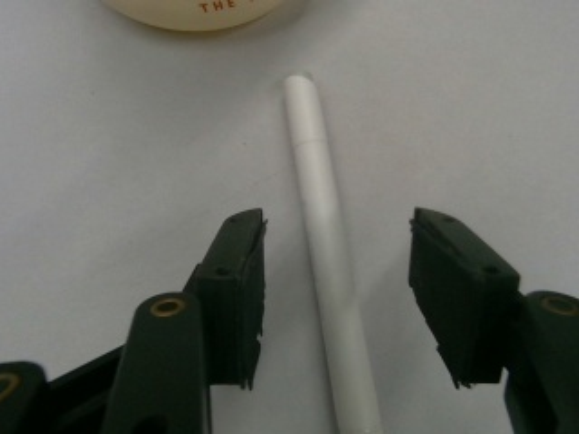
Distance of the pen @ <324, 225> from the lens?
It's about 13.1 centimeters away.
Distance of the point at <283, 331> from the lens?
It's about 12.9 centimeters away.
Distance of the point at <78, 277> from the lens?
It's about 13.1 centimeters away.
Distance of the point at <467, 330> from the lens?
It's about 7.2 centimeters away.
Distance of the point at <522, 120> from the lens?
It's about 15.1 centimeters away.
